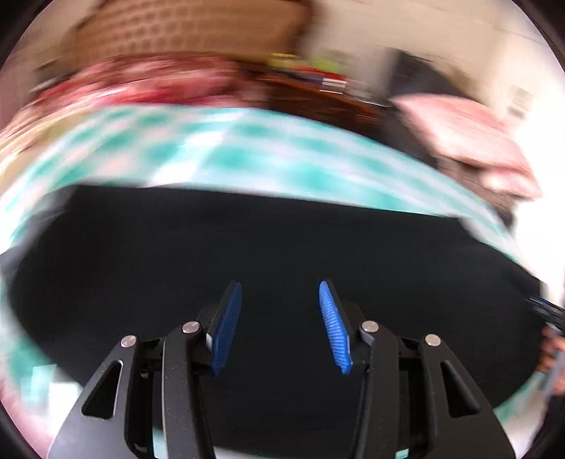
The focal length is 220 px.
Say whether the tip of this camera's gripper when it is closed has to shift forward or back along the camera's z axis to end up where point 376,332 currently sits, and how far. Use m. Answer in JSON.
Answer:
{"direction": "back", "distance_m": 0.063}

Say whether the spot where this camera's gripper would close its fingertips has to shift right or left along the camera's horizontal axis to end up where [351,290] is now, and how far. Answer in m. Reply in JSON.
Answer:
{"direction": "right", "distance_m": 0.063}

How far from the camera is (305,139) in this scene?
14.35 inches

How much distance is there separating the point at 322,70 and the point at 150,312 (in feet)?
4.059

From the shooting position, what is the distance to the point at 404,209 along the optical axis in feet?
0.967

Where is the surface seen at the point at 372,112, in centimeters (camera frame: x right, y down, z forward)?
(42.9, -57.2, 86.0)

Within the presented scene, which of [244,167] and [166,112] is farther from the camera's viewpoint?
[166,112]

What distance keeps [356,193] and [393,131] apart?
2.054 feet

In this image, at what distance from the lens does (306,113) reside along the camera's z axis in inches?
35.37

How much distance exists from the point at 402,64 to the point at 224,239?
51.14 inches

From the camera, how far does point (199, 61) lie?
76.2 cm

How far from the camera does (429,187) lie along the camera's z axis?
378mm

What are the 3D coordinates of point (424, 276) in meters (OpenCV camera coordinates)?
(0.168, 0.052, 0.213)

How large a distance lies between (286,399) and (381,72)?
154.9cm

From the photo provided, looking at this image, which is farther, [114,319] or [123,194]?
[123,194]

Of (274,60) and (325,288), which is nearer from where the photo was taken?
(325,288)

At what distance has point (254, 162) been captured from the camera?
284 millimetres

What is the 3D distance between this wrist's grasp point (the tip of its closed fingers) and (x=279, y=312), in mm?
39

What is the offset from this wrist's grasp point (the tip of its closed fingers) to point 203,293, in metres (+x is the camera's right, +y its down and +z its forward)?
(-0.060, 0.012, 0.024)

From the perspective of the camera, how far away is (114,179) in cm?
21.4

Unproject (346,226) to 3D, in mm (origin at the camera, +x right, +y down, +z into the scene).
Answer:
(71, -7, 234)

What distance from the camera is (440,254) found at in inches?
9.28

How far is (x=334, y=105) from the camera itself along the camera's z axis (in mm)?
862

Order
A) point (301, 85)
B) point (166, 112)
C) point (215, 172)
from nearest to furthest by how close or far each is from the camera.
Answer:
point (215, 172) → point (166, 112) → point (301, 85)

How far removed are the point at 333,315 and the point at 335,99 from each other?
39.97 inches

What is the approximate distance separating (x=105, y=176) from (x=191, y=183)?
13.2 cm

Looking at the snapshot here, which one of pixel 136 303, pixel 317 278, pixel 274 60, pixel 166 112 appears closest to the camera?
pixel 136 303
